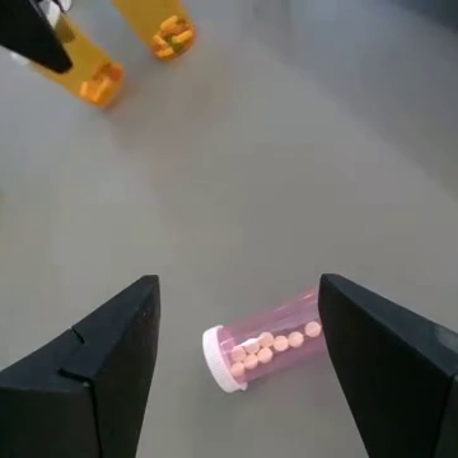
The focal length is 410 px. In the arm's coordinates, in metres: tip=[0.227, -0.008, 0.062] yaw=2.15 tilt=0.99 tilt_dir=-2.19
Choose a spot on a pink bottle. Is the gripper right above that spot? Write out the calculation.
Pink bottle: at (260, 340)
Where the gripper would land: (332, 361)
Error right in the image ≈ -0.024 m
Error up in the image ≈ 0.007 m
Image right, in the arm's axes = (cos(yaw), sin(yaw)) = (cos(2.15), sin(2.15)) = (-0.547, 0.837)
Image up, in the arm's axes = (-sin(yaw), cos(yaw)) = (-0.837, -0.547)
Move = error right * image right + error up * image up = -0.024 * (-0.547, 0.837) + 0.007 * (-0.837, -0.547) = (0.007, -0.024) m
New position = tip + move = (0.227, -0.008) + (0.007, -0.024) = (0.234, -0.032) m
Length of the move = sqrt(0.007^2 + (-0.024)^2) = 0.025 m
Lined up (within 0.02 m)? 0.025 >= 0.02, so no
